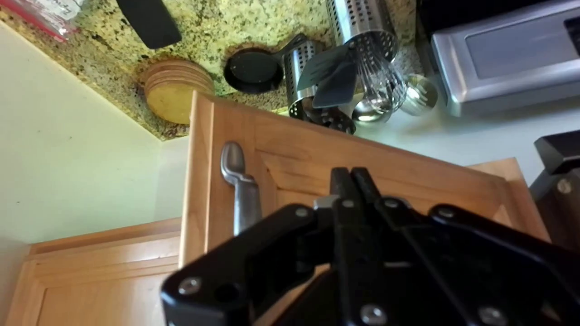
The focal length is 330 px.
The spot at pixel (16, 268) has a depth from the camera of 56.5 centimetres.
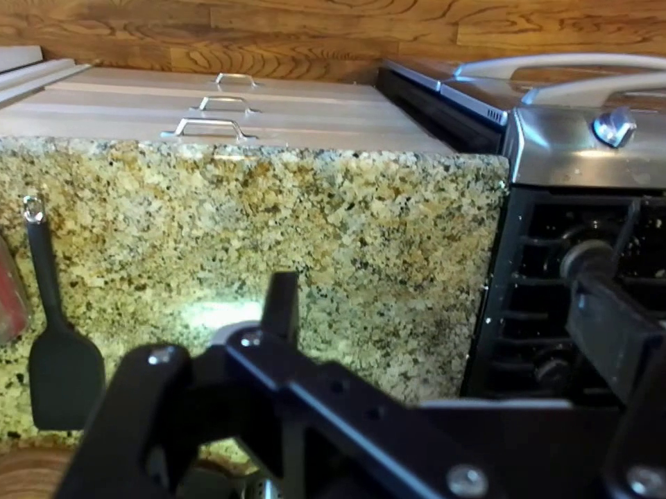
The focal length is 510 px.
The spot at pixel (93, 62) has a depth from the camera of 145.2 centimetres.
